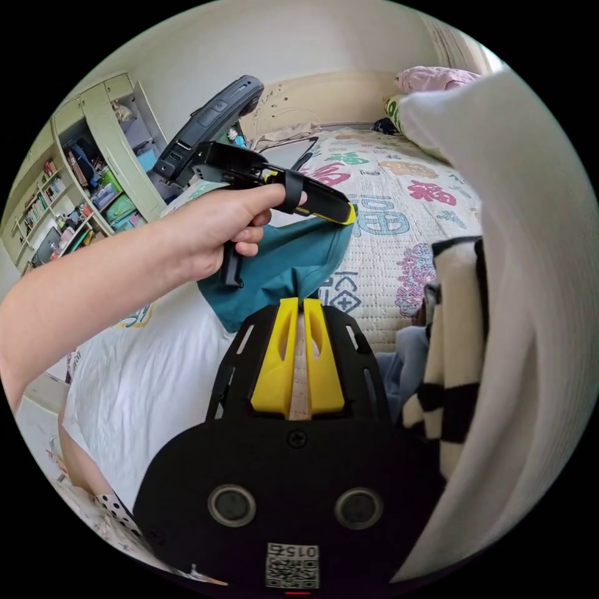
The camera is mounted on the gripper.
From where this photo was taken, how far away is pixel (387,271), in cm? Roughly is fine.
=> 26 cm from the camera.
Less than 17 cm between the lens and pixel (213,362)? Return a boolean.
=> false
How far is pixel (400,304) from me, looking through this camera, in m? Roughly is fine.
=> 0.23 m or so.
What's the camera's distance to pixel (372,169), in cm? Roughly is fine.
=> 51 cm from the camera.
